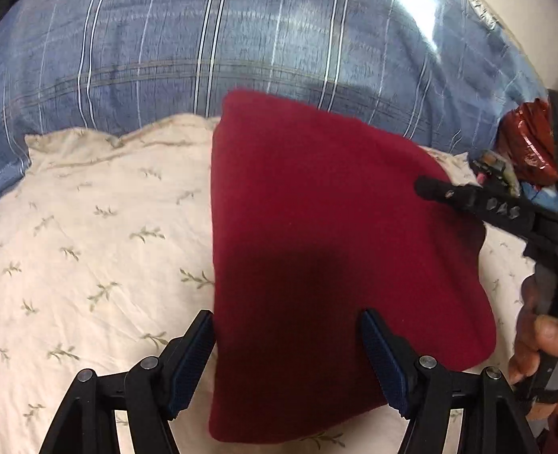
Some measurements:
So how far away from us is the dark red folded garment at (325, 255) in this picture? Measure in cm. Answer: 13 cm
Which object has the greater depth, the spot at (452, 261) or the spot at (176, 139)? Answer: the spot at (176, 139)
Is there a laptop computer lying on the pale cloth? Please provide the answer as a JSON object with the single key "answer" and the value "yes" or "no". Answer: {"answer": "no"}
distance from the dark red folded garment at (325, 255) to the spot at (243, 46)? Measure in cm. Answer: 26 cm
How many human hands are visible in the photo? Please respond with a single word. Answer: One
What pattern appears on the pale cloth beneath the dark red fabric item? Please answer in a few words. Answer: Small scattered leafy sprigs
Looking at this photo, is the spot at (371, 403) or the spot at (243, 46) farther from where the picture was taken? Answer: the spot at (243, 46)
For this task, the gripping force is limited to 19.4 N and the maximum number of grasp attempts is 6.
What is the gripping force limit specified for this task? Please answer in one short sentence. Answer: The gripping force limit is 19.4 N.
